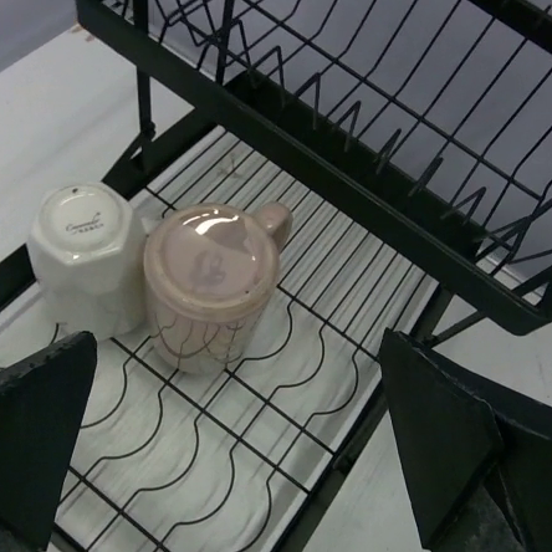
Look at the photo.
(1) My fingers vs the rack at (464, 122): how far apart, left to right?
[A] 195 millimetres to the right [B] 195 millimetres to the left
Solution: A
(2) My fingers vs the tray at (195, 470): how far apart, left to right?
[A] 39 millimetres to the left [B] 39 millimetres to the right
Solution: A
(3) My fingers vs the white cup at (85, 246): how far apart, left to right?
[A] 96 millimetres to the right [B] 96 millimetres to the left
Solution: B
(4) How far must you still advance to be level with the tray at (195, 470)?
[A] 31 millimetres [B] 9 millimetres [C] 57 millimetres [D] 17 millimetres
Solution: C
